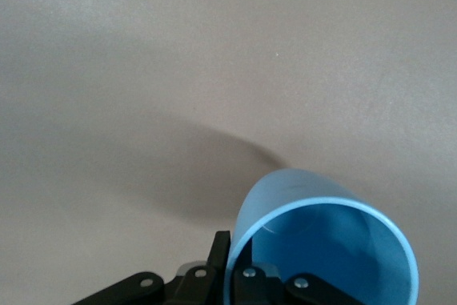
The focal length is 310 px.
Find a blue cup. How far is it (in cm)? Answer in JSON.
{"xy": [306, 225], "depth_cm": 23.4}
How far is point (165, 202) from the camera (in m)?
0.245
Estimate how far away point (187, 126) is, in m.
0.232
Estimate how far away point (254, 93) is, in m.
0.228
